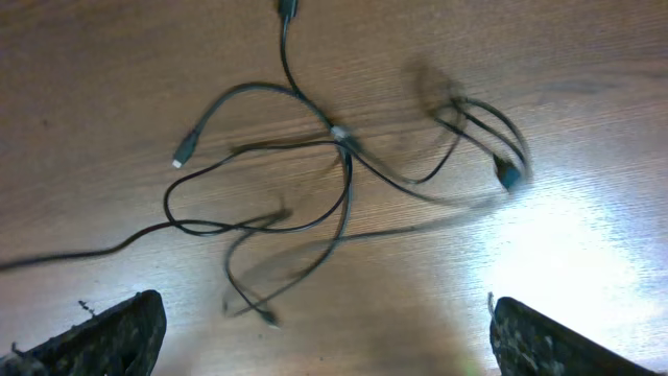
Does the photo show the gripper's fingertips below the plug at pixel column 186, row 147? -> Yes
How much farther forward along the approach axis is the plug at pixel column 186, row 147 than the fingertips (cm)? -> 23.4 cm
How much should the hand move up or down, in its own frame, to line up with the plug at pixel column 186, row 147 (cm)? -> Down: 2.8 cm
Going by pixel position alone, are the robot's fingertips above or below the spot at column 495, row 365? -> Above
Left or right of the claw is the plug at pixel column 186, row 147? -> Left
